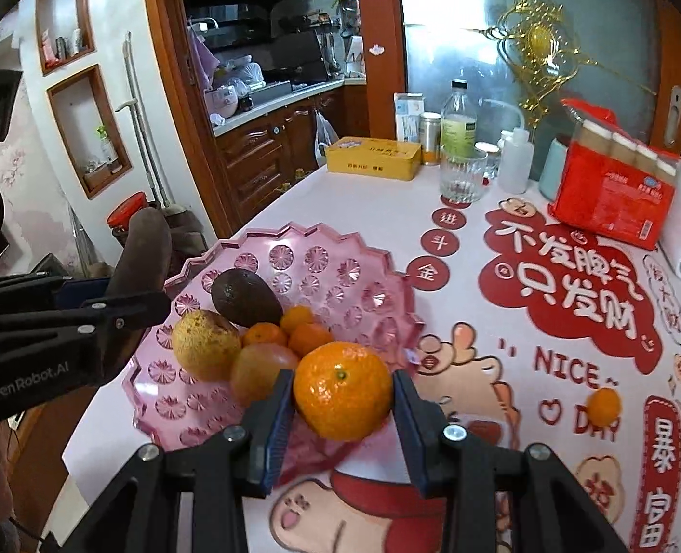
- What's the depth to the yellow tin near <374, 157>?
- 0.535m
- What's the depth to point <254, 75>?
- 1.282m
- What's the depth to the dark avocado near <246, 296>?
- 0.277m
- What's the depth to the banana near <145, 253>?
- 0.140m
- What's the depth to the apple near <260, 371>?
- 0.203m
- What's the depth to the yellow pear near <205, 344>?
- 0.227m
